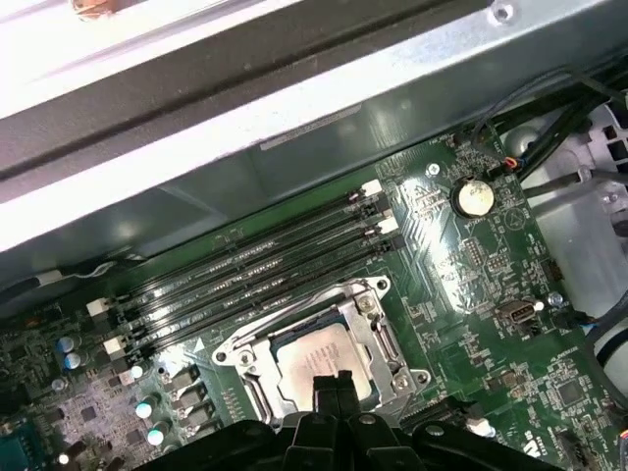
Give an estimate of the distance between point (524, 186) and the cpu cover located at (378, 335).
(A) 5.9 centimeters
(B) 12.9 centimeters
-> (B)
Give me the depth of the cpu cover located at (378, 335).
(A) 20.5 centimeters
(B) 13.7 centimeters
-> (A)
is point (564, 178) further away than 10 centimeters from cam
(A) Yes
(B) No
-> (A)
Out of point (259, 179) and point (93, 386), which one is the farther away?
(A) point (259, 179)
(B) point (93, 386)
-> (B)
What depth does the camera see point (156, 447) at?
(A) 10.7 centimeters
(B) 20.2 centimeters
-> (B)
